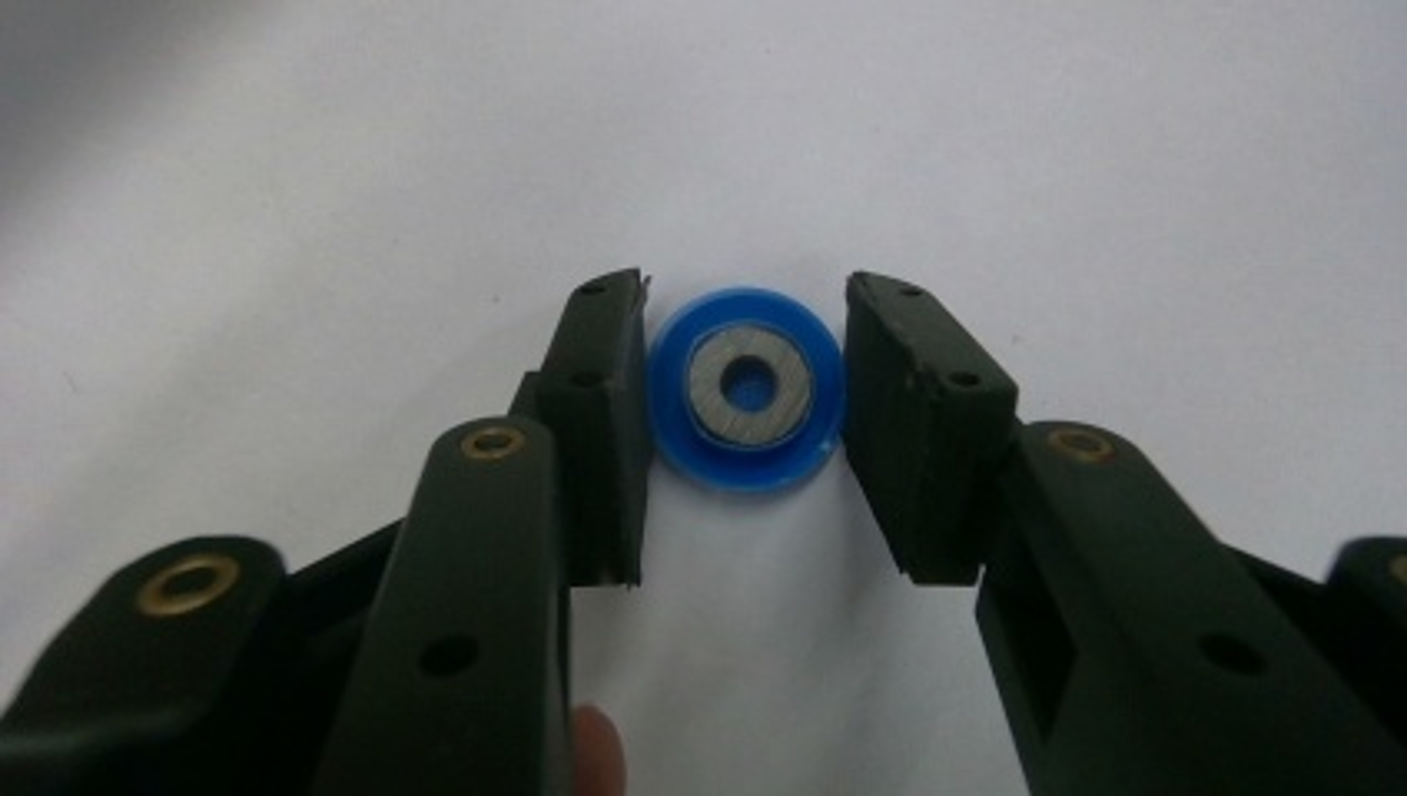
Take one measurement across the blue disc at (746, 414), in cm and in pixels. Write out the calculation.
True span ≈ 2.8 cm
Edge pixels: (746, 290), (746, 489)
Apparent span = 489 - 290 = 199 px
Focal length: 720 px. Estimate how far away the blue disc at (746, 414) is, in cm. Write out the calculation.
Depth = focal length · true span / apparent span = 720 · 2.8 / 199 = 10.1 cm
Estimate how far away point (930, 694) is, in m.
0.10
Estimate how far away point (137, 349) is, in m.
0.11
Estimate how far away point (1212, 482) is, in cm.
11.2
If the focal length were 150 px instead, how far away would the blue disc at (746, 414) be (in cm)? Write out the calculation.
Depth = focal length · true span / apparent span = 150 · 2.8 / 199 = 2.1 cm
